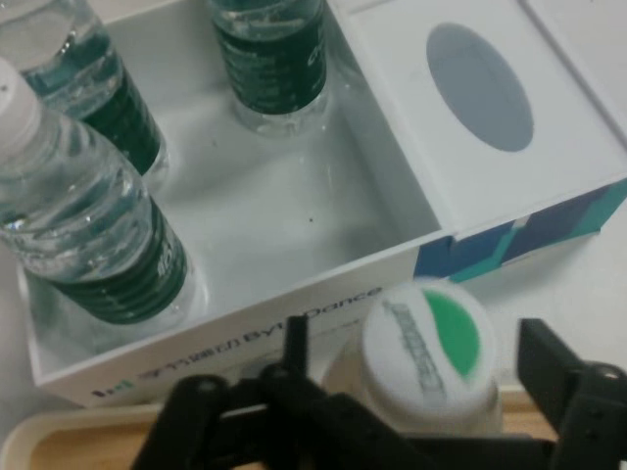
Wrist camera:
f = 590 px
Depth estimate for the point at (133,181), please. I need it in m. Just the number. 0.252
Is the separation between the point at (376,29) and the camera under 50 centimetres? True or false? true
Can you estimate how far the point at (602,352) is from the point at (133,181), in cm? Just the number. 25.5
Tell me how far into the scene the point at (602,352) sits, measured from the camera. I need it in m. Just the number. 0.321
